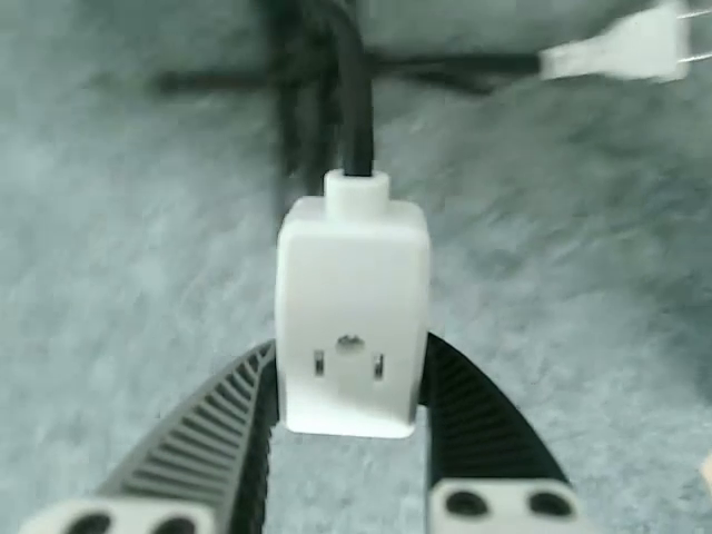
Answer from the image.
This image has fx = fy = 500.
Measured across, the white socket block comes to 3 cm.
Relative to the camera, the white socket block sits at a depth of 10 cm.
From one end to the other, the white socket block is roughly 6 cm.
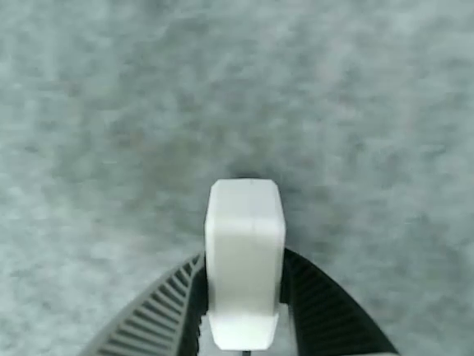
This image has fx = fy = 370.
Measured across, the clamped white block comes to 2 cm.
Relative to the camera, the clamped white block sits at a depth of 10 cm.
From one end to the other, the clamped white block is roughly 6 cm.
